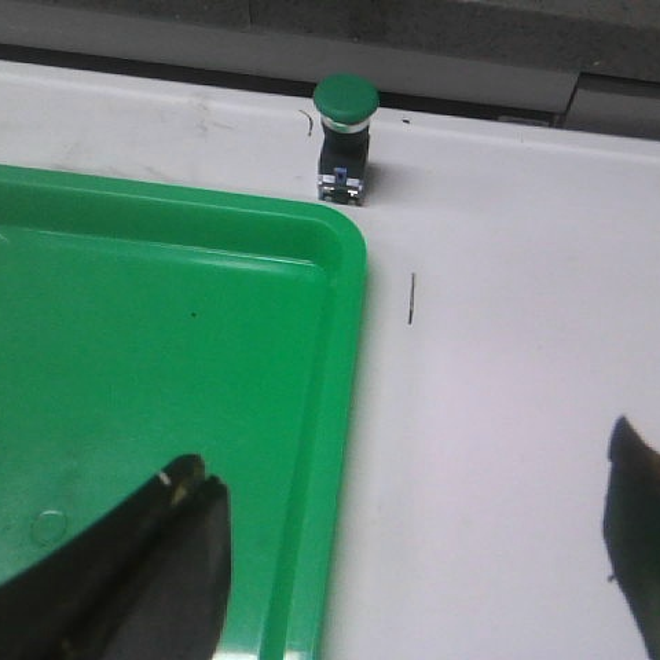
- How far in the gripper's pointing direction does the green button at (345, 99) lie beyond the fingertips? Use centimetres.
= 31.2
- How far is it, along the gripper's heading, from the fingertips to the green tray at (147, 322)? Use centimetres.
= 25.5
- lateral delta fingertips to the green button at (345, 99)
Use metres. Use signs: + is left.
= +0.036
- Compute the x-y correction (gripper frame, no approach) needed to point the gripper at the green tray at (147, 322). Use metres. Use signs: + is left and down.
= (+0.145, +0.067)
